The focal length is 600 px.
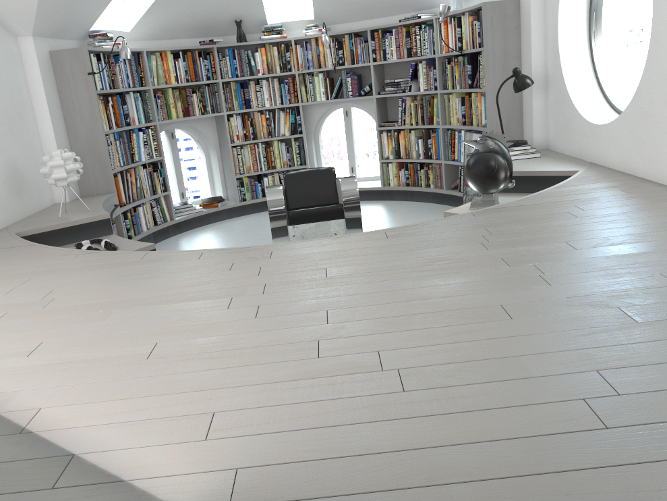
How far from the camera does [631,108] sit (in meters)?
3.93

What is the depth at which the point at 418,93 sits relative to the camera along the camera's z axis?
672 cm

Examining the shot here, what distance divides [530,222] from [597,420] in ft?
6.11

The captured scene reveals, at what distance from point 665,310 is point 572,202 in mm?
1602

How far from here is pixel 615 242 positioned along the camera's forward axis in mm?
2681

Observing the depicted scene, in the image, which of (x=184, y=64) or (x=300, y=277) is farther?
(x=184, y=64)

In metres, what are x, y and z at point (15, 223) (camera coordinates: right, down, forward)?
(-2.53, -0.21, 4.75)

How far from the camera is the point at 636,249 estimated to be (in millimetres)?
2565

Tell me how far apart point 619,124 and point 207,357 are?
3.43 metres

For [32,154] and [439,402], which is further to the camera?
[32,154]

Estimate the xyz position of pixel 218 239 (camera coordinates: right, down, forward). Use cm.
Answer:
(-123, -12, 643)

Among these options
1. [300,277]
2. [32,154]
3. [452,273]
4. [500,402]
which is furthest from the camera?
[32,154]

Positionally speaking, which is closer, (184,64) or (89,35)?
(89,35)

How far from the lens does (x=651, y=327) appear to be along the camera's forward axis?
1857 millimetres

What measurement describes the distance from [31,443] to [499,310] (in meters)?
1.50

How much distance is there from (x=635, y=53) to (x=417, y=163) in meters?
14.9

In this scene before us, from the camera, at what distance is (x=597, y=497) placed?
3.89ft

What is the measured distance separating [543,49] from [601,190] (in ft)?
6.95

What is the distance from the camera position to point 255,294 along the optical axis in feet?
8.32

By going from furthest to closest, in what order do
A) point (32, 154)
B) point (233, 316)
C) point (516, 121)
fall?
1. point (516, 121)
2. point (32, 154)
3. point (233, 316)

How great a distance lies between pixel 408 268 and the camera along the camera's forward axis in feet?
8.69

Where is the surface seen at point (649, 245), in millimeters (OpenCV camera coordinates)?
(1372, -22, 2598)

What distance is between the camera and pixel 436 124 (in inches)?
264
